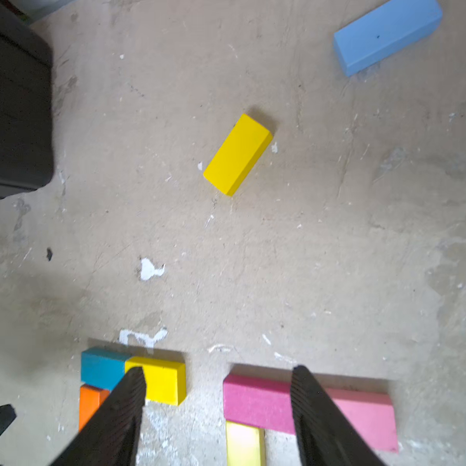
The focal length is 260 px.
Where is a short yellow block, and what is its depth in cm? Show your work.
Location: (246, 439)
Edges: (226, 443), (264, 443)
Size in pixels = 264 - 226 = 38 px
True size ~ 3.1 cm
Distance from the camera = focal length * true size / size in pixels = 260 * 3.1 / 38 = 21.2 cm
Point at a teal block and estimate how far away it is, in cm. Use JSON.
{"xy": [103, 364], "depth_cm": 26.7}
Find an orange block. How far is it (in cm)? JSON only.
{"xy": [93, 395], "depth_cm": 27.2}
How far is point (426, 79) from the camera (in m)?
0.186
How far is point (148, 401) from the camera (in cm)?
26.2
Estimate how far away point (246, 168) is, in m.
0.223
